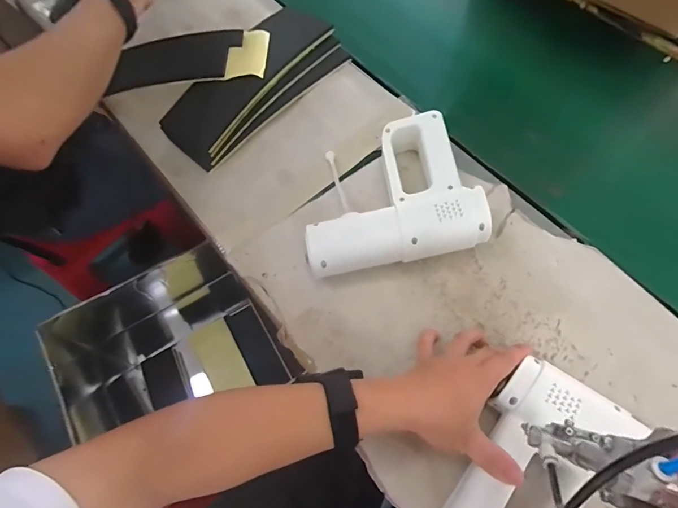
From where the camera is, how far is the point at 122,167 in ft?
2.634

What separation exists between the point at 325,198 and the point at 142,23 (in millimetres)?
341

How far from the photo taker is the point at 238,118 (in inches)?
23.06

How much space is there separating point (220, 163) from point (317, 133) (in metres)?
0.146

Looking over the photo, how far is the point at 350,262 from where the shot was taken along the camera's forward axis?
0.473m

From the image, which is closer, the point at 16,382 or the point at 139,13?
the point at 139,13

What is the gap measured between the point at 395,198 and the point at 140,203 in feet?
2.005

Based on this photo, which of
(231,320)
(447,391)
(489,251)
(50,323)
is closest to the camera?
(447,391)

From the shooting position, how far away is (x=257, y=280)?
0.501 metres

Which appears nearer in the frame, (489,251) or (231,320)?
(489,251)

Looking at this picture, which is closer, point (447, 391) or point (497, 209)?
point (447, 391)

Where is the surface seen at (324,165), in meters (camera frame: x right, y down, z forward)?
(-0.020, -0.123, 0.573)

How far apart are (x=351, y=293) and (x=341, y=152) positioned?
0.216 meters

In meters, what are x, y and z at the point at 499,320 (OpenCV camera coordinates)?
(0.184, 0.076, 0.471)

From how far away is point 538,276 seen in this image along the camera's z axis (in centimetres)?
48.8

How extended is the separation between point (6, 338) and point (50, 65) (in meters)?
1.202

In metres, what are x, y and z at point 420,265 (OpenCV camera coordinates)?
(0.099, 0.014, 0.503)

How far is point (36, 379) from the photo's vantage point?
4.351ft

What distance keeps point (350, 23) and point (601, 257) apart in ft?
1.853

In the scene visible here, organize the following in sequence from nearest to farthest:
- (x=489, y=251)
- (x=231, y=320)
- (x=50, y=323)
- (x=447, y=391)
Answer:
(x=447, y=391) → (x=489, y=251) → (x=50, y=323) → (x=231, y=320)

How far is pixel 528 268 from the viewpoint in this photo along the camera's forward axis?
1.615 ft

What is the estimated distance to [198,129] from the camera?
582mm

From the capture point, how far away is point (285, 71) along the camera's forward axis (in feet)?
2.038
